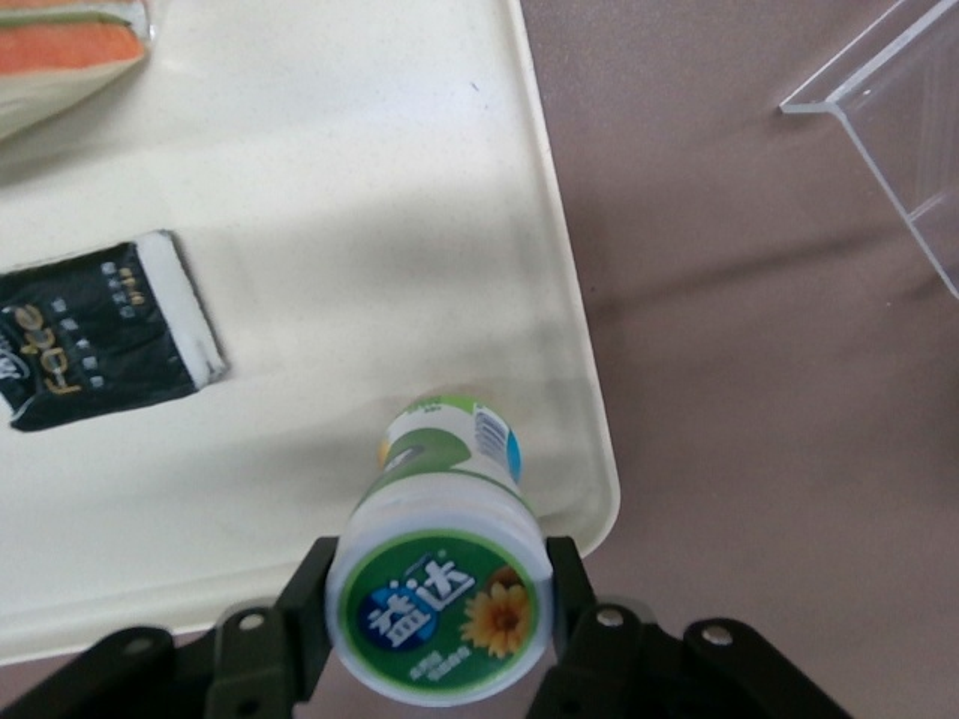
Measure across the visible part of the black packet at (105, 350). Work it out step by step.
True size ≈ 5.3 cm
Edge pixels: (80, 257), (122, 411)
Size in the image = sqrt((122 - 80)^2 + (411 - 257)^2) = 160 px
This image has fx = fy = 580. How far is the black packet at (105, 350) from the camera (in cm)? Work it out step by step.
Depth = focal length * true size / size in the image = 580 * 5.3 / 160 = 19.2 cm
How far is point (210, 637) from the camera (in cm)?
10.4
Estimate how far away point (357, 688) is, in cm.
27.9
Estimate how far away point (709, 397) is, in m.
0.219
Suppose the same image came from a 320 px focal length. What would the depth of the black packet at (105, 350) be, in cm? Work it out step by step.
Depth = focal length * true size / size in the image = 320 * 5.3 / 160 = 10.6 cm
